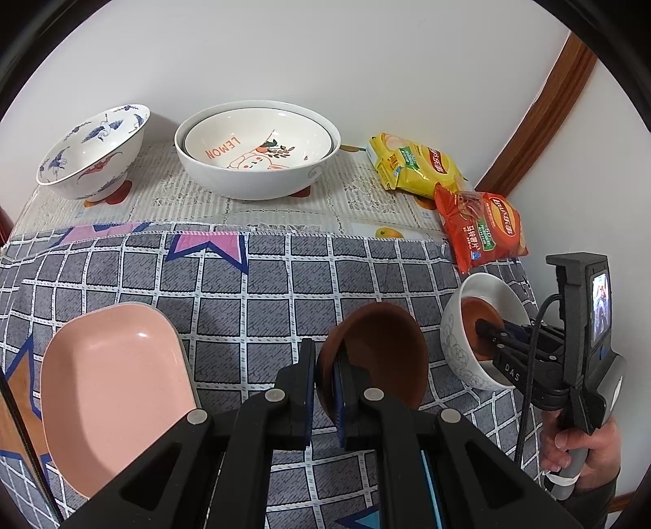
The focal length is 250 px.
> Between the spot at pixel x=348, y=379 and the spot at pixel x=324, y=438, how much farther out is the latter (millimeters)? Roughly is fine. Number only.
78
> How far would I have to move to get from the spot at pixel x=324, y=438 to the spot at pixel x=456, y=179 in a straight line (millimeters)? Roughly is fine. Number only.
407
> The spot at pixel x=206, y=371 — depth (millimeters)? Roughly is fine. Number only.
173
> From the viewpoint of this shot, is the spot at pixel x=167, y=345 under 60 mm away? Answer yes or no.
No.
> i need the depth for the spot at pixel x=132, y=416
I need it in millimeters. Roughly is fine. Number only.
129
